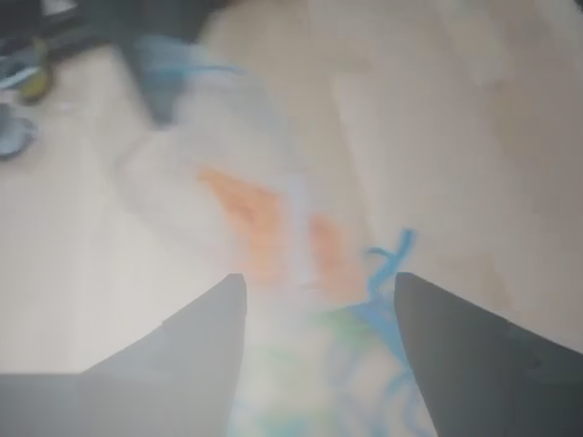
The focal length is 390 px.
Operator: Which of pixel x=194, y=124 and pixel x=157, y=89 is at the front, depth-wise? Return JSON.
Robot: {"value": "pixel x=157, y=89"}
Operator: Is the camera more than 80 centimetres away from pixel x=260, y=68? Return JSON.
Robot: {"value": false}
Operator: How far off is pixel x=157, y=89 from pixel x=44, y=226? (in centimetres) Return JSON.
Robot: {"value_cm": 37.9}
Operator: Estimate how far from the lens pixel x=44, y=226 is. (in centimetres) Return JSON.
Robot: {"value_cm": 44.1}
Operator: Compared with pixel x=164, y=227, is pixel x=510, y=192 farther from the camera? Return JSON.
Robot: {"value": false}
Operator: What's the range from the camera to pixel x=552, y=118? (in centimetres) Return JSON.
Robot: {"value_cm": 34.4}
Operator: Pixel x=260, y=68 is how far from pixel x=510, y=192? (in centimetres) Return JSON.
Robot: {"value_cm": 29.3}
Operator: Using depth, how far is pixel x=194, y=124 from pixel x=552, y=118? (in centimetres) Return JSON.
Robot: {"value_cm": 35.3}
